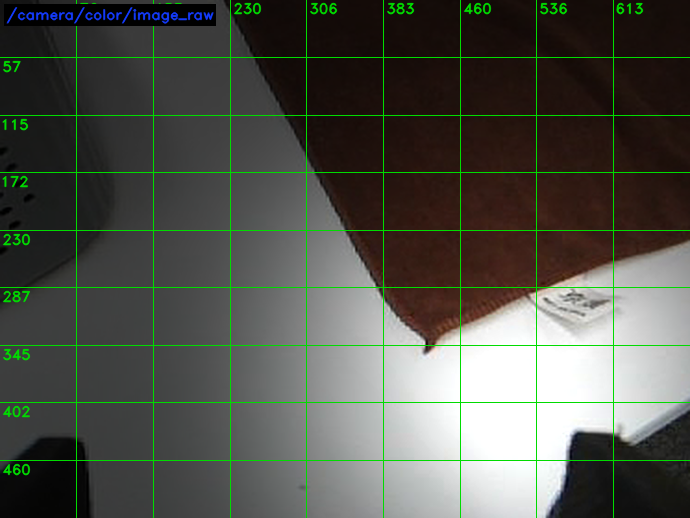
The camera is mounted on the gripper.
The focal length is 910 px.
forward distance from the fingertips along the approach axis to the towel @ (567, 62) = 36.3 cm
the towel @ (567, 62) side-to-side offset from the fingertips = 12.8 cm to the right
